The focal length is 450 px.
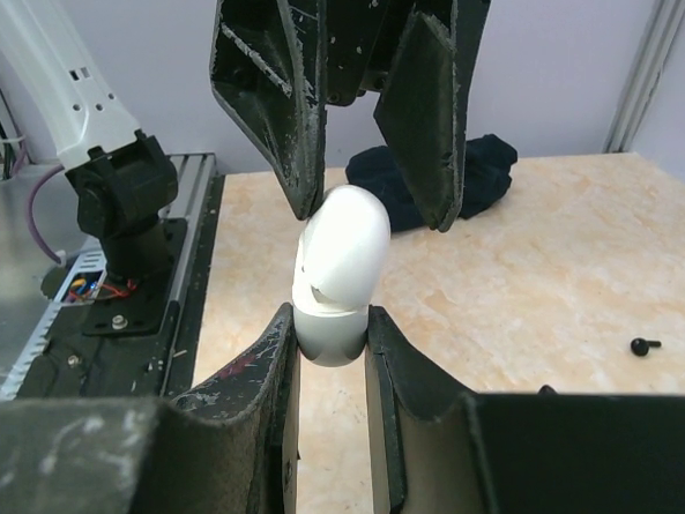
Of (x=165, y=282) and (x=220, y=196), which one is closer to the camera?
(x=165, y=282)

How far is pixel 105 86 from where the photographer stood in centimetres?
40.2

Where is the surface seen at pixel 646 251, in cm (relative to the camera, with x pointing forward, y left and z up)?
(54.4, -37.4, 0.7)

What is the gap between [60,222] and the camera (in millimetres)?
597

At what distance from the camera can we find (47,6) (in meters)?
0.36

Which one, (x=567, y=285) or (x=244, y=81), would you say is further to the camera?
(x=567, y=285)

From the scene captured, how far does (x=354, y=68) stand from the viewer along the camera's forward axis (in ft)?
0.59

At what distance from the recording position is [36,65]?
364 millimetres

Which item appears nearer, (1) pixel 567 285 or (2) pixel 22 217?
(1) pixel 567 285

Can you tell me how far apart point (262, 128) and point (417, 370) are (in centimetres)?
10.1

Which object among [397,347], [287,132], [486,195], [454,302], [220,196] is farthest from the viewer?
[220,196]

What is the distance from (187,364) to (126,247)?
0.14m

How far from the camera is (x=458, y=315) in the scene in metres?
0.46

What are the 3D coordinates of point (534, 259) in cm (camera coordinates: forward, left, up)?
(53.2, -22.8, -0.3)

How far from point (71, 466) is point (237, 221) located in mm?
588

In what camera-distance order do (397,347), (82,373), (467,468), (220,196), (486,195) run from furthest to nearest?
(220,196) > (486,195) > (82,373) > (397,347) > (467,468)

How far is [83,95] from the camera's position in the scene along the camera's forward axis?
384 millimetres

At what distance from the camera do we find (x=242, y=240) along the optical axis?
0.57 m

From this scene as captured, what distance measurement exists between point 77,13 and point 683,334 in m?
0.83

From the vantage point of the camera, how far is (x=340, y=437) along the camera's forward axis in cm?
35.3

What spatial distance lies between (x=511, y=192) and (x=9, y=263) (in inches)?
25.76

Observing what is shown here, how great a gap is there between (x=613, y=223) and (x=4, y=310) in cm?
72.6

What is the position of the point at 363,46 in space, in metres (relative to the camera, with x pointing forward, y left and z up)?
(0.175, -0.008, 0.082)
